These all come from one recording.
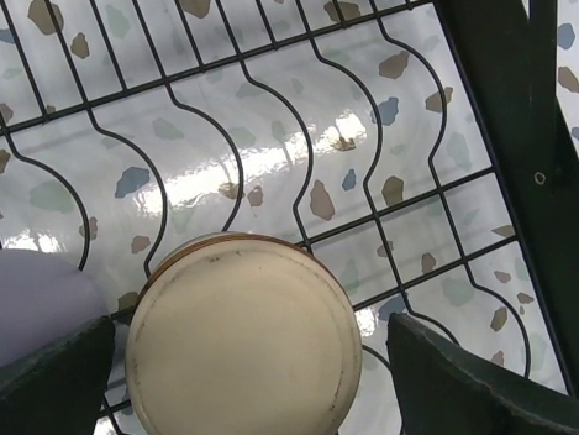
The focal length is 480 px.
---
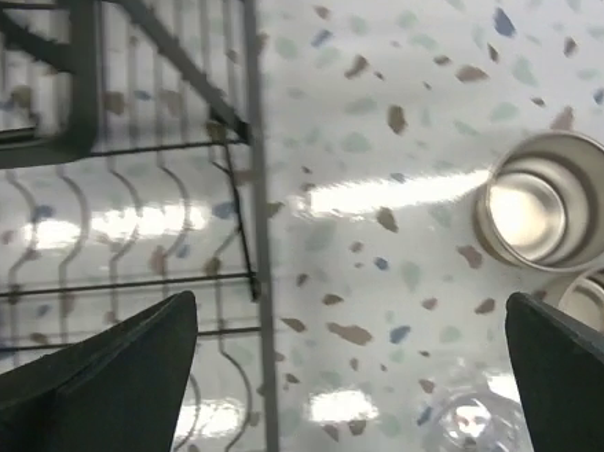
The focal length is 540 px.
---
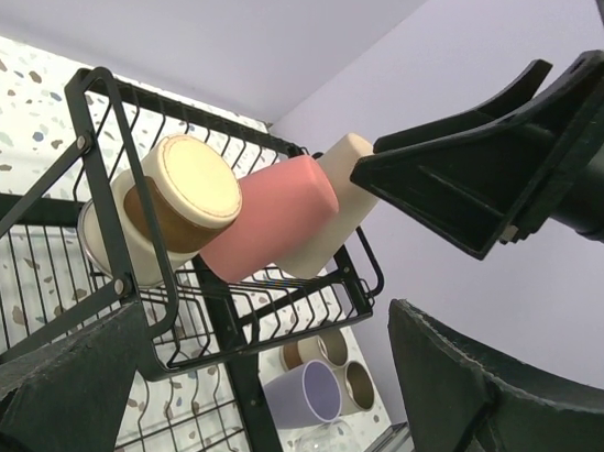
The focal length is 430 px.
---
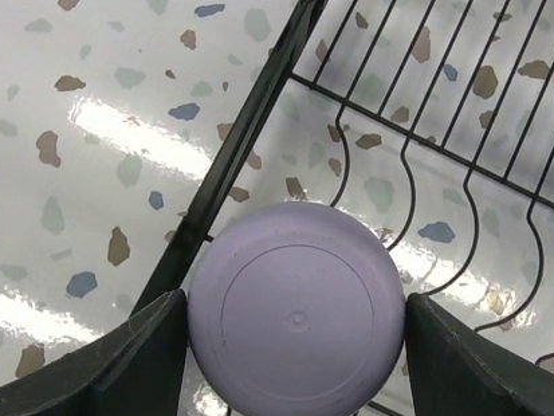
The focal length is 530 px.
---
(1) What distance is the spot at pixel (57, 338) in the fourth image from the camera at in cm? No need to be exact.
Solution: Relative to the camera, the spot at pixel (57, 338) in the fourth image sits at a depth of 26 cm.
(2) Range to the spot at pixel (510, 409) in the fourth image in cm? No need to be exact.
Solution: From the lens, the spot at pixel (510, 409) in the fourth image is about 7 cm away.
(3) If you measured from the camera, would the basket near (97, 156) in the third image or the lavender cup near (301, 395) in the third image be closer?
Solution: Out of the basket near (97, 156) in the third image and the lavender cup near (301, 395) in the third image, closest to the camera is the basket.
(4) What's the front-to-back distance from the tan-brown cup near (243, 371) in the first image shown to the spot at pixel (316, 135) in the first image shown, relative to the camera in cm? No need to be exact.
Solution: The spot at pixel (316, 135) in the first image shown is more remote from the camera than the tan-brown cup near (243, 371) in the first image shown by 13 cm.
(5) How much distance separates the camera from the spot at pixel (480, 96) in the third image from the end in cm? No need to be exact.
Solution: Along the camera's viewing axis, the spot at pixel (480, 96) in the third image from the end is 37 cm out.
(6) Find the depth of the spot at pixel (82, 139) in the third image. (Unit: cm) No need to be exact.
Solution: Looking through the camera, the spot at pixel (82, 139) in the third image is about 25 cm away.
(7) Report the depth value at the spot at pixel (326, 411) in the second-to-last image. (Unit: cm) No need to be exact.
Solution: Seen from the camera, the spot at pixel (326, 411) in the second-to-last image lies at a depth of 56 cm.
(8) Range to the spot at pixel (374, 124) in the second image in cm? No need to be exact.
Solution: In camera coordinates, the spot at pixel (374, 124) in the second image has a depth of 38 cm.
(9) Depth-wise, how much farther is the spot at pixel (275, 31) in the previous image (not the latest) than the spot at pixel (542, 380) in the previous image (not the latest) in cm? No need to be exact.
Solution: Compared with the spot at pixel (542, 380) in the previous image (not the latest), the spot at pixel (275, 31) in the previous image (not the latest) is farther from the lens by 70 cm.
